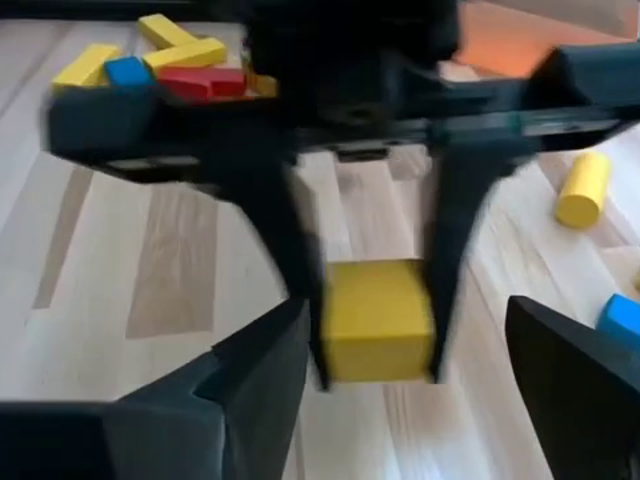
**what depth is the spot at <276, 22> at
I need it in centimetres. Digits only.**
12.3

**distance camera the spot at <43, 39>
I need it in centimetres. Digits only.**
47.0

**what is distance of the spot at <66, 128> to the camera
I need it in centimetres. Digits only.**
12.7

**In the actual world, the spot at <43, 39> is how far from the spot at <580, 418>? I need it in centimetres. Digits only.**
56.5

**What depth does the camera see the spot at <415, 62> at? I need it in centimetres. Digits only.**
12.3

